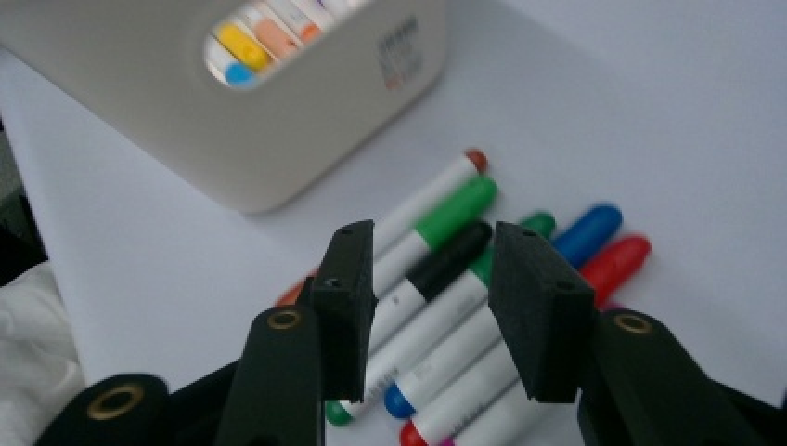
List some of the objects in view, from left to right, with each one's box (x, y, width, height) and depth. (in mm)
1. white cloth: [0, 262, 85, 184], 305 mm
2. yellow marker: [215, 24, 56, 47], 269 mm
3. red marker: [277, 149, 211, 158], 205 mm
4. green marker: [325, 212, 230, 214], 177 mm
5. green marker: [373, 177, 124, 118], 196 mm
6. blue marker: [384, 204, 238, 214], 166 mm
7. red marker: [579, 234, 73, 74], 170 mm

